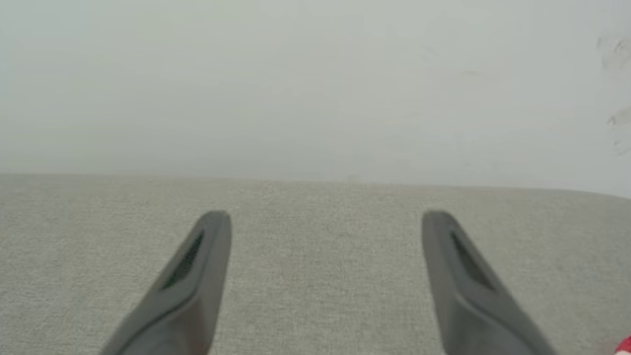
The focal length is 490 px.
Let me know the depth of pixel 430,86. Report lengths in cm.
61.4 centimetres, roughly.

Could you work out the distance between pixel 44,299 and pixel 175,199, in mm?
approx 155 millimetres

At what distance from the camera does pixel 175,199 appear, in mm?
Looks like 460 millimetres.

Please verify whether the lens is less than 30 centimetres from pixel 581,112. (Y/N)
N

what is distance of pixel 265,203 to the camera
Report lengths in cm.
It's roughly 45.1 centimetres from the lens.

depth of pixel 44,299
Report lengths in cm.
Estimated at 33.0 centimetres.

